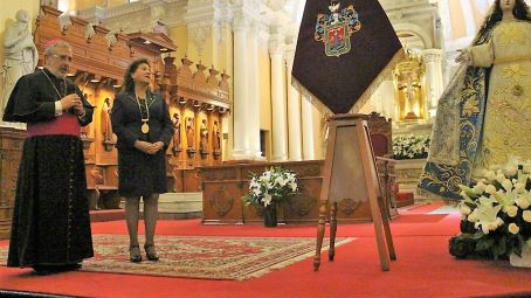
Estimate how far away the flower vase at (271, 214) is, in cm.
767.6
